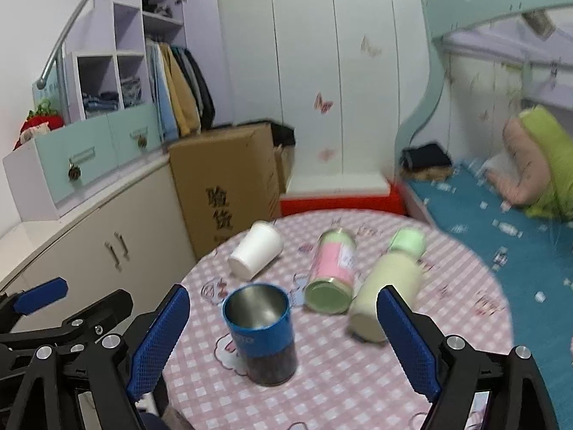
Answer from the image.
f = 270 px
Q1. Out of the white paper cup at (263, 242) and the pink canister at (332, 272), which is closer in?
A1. pink canister

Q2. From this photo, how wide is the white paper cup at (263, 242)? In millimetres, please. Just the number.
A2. 61

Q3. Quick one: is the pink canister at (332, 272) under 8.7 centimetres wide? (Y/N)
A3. Y.

